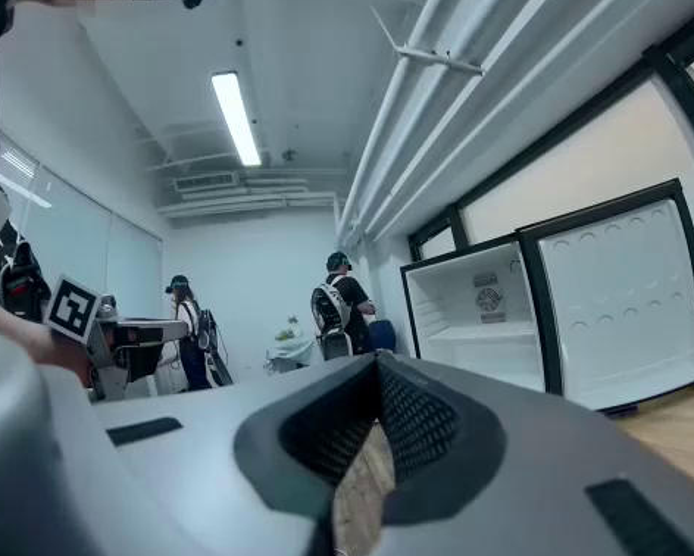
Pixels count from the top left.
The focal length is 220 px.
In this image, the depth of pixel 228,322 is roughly 10.0 feet.
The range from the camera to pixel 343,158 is 9.8 feet.
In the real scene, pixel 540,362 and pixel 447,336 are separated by 1.0 feet, point to point.
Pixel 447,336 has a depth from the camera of 2.3 feet.
